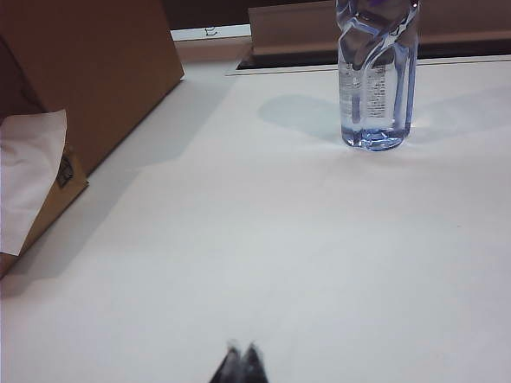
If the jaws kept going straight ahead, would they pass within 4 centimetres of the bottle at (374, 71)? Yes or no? No.
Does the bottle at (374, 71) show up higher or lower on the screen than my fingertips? Higher.
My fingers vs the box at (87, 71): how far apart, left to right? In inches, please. 7.1 inches to the left.
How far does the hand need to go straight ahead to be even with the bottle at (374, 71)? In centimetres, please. About 25.3 centimetres.
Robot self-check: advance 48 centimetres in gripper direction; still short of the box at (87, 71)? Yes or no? No.
